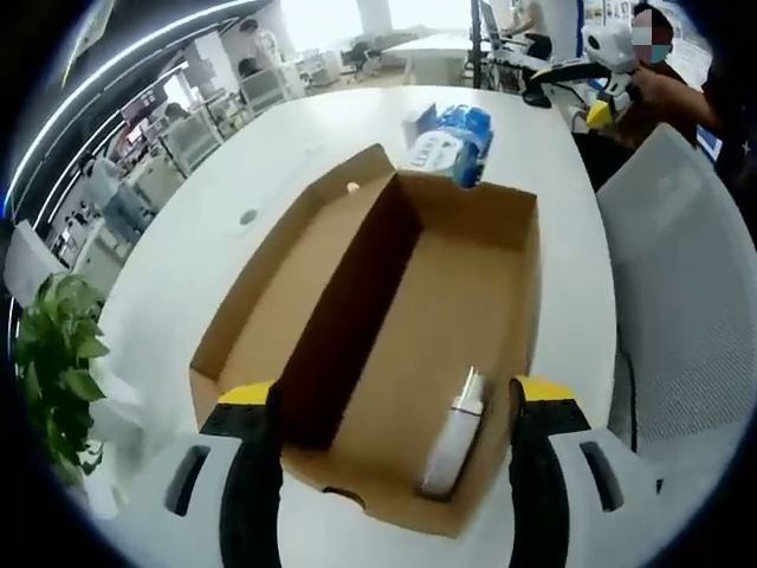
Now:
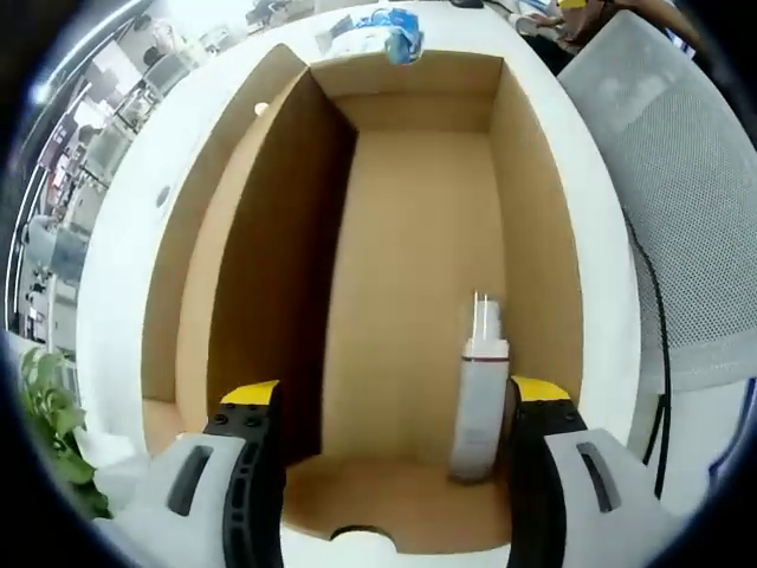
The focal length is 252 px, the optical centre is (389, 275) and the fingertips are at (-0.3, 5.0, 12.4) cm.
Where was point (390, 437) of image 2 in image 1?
[381, 452]
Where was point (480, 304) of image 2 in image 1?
[473, 375]
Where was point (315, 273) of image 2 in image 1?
[365, 328]
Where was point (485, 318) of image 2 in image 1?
[473, 385]
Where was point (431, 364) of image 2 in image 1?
[427, 408]
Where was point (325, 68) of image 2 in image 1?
[408, 177]
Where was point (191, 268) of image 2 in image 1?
[265, 289]
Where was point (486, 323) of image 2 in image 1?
[473, 388]
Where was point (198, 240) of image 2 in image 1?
[277, 270]
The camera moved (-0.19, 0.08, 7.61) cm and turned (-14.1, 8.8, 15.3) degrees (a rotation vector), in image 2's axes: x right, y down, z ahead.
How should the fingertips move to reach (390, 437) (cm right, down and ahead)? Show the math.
In image 1: (381, 452)
Lens distortion: too large to triangulate
Depth by eye ~ 14.7 cm
Right of the camera ~ 0.1 cm
Down from the camera ~ 11.1 cm
Offset = (right, down, depth) - fingertips = (0.1, 11.1, 14.7) - (-0.3, 5.0, 12.4) = (0.4, 6.1, 2.3) cm
Between the fingers? no
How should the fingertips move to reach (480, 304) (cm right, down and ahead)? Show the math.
In image 1: (473, 375)
Lens distortion: too large to triangulate
Depth by eye ~ 14.9 cm
Right of the camera ~ 5.7 cm
Down from the camera ~ 1.8 cm
Offset = (right, down, depth) - fingertips = (5.7, 1.8, 14.9) - (-0.3, 5.0, 12.4) = (6.0, -3.2, 2.5) cm
Between the fingers? no
